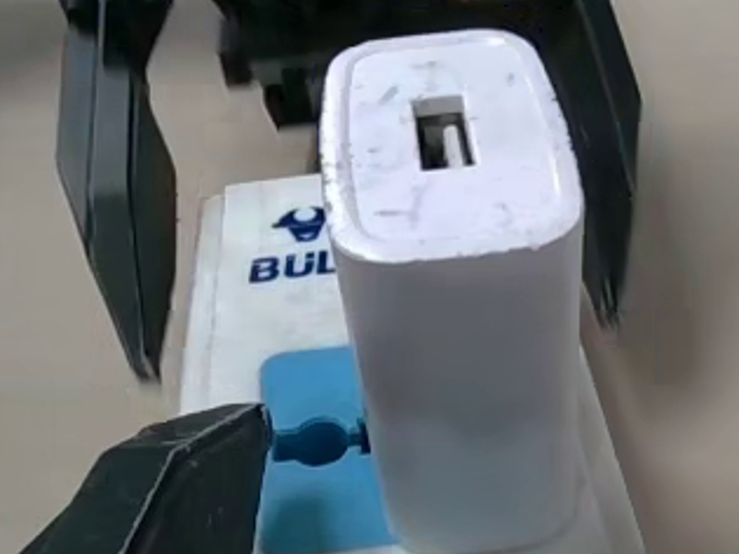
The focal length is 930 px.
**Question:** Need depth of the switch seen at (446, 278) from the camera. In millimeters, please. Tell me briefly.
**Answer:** The range from the camera to the switch seen at (446, 278) is 87 millimeters.

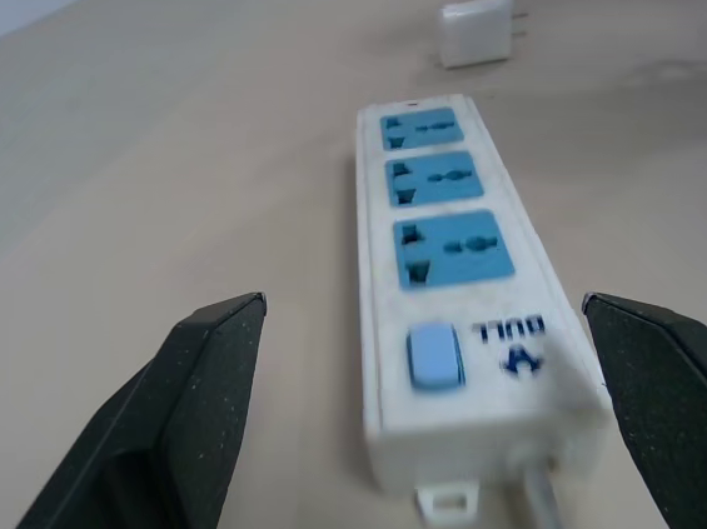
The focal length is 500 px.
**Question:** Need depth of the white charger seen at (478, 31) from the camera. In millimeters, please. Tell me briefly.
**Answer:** The range from the camera to the white charger seen at (478, 31) is 314 millimeters.

